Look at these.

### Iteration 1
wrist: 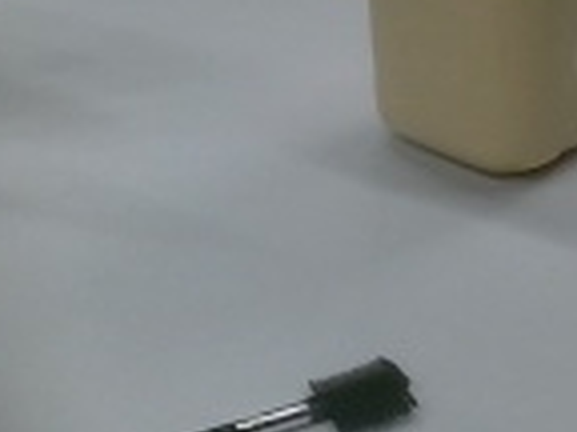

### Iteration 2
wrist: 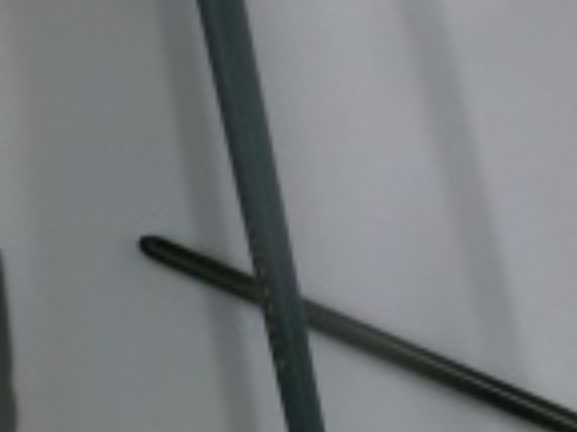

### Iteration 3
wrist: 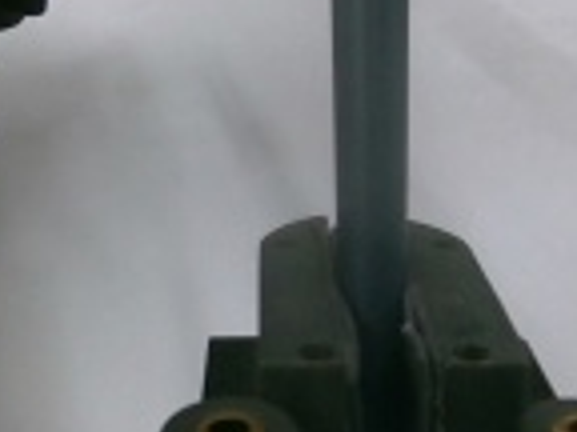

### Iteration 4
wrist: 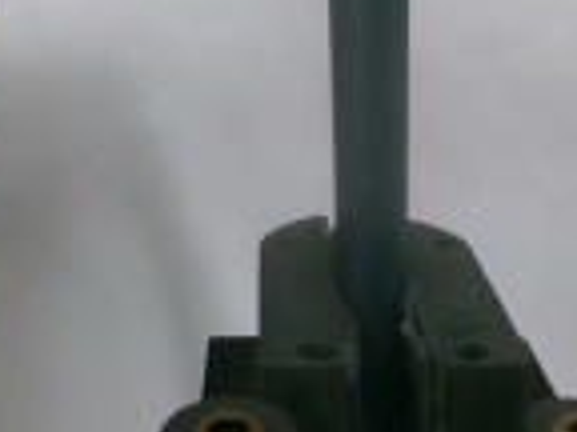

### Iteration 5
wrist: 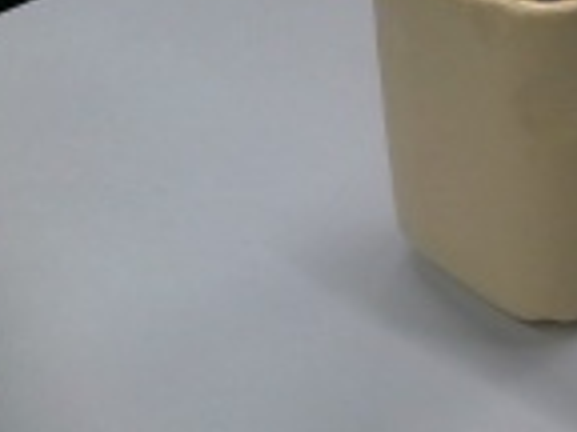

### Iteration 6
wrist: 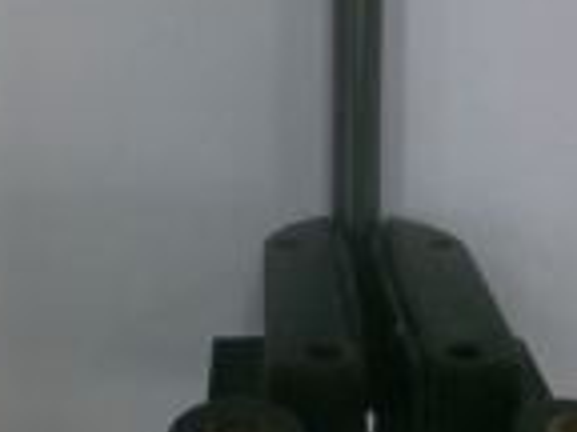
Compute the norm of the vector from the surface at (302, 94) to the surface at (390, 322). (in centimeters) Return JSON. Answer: {"answer_cm": 3.9}
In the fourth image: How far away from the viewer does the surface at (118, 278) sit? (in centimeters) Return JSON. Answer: {"answer_cm": 25.0}
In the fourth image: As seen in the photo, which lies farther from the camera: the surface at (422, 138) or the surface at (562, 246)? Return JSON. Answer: {"answer": "surface at (422, 138)"}
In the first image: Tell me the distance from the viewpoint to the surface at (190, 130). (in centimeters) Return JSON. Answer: {"answer_cm": 39.7}
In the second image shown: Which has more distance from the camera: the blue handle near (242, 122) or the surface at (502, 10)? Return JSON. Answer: {"answer": "surface at (502, 10)"}
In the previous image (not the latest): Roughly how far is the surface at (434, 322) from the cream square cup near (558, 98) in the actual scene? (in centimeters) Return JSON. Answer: {"answer_cm": 9.4}
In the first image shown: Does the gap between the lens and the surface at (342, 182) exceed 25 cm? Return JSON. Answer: {"answer": true}
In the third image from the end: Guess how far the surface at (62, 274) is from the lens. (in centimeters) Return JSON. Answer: {"answer_cm": 25.5}
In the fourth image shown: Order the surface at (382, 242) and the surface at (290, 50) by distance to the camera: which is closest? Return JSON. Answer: {"answer": "surface at (382, 242)"}
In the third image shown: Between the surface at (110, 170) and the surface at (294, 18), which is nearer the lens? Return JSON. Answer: {"answer": "surface at (110, 170)"}
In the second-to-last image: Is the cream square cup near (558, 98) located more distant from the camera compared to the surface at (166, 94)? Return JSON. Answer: {"answer": false}
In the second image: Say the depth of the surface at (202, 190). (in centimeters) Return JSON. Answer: {"answer_cm": 20.3}
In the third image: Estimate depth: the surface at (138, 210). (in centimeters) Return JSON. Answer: {"answer_cm": 30.0}
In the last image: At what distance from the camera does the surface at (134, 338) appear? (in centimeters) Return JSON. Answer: {"answer_cm": 11.2}
